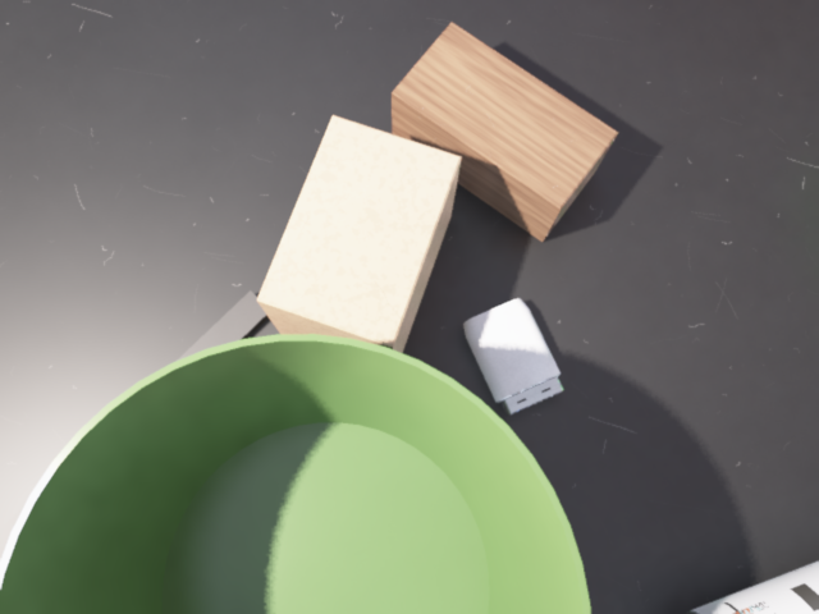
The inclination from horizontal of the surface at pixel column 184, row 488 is 76°.
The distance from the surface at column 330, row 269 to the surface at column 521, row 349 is 10 cm.
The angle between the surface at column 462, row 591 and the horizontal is 0°.
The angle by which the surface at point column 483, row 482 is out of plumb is 10°.
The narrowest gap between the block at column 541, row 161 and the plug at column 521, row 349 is 3 cm.
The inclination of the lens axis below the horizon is 76°.
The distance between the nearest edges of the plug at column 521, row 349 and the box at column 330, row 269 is 2 cm.
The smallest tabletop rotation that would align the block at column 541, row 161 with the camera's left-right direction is 37°.
